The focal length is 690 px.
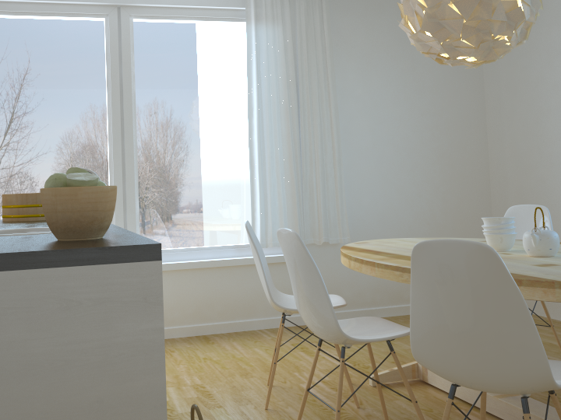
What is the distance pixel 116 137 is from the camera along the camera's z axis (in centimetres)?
497

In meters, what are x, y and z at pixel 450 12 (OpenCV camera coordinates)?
(0.73, -0.85, 2.95)

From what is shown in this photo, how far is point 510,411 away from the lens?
10.3ft

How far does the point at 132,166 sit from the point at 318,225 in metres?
1.48

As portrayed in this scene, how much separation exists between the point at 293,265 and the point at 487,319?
96 cm

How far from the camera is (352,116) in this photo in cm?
553

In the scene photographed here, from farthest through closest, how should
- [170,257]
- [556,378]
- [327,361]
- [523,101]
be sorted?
[523,101]
[170,257]
[327,361]
[556,378]

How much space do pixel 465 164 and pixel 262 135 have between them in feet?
5.92

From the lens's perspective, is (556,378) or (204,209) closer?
(556,378)

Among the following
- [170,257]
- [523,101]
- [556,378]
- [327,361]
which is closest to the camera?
[556,378]

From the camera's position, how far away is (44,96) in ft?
15.8

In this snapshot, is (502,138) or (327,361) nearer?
(327,361)

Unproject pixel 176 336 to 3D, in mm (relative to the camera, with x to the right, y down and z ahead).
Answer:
(-759, 917, 5081)

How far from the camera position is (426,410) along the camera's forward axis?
3.37 metres

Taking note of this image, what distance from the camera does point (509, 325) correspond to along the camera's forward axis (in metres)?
2.00

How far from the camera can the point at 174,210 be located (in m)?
5.16

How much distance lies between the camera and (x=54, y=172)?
15.9 feet

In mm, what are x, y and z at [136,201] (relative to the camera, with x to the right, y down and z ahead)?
(-1060, -59, 5046)

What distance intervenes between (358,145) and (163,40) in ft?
5.77

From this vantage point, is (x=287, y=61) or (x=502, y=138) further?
(x=502, y=138)

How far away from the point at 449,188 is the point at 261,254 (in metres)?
2.61

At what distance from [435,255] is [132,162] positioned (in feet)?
11.0

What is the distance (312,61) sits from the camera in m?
5.34
